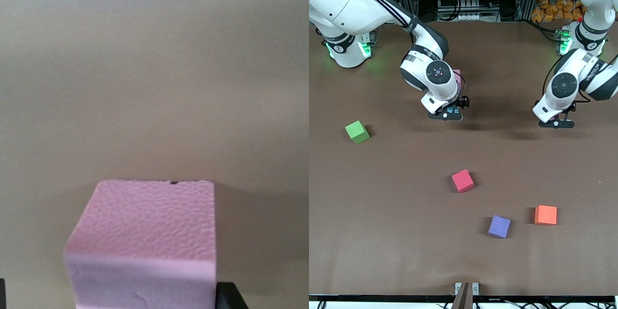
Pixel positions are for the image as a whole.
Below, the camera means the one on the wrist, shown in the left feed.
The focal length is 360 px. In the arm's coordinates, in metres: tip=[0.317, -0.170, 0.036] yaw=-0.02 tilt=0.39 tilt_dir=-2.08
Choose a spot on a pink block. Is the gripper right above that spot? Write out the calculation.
Pink block: at (144, 266)
Spot straight below the gripper: (111, 299)
Error right in the picture ≈ 0.018 m
Error up in the picture ≈ 0.034 m
Picture right, in the arm's axes = (cos(yaw), sin(yaw)) = (cos(-0.02), sin(-0.02)) = (1.000, -0.020)
Picture up, in the arm's axes = (-sin(yaw), cos(yaw)) = (0.020, 1.000)
Move = error right · picture right + error up · picture up = 0.018 · (1.000, -0.020) + 0.034 · (0.020, 1.000) = (0.019, 0.034) m
Goal = tip + move = (0.317, -0.170) + (0.019, 0.034) = (0.336, -0.136) m
Length of the move = √(0.019² + 0.034²) = 0.039 m
Lined up (within 0.02 m)? 0.039 ≥ 0.02, so no
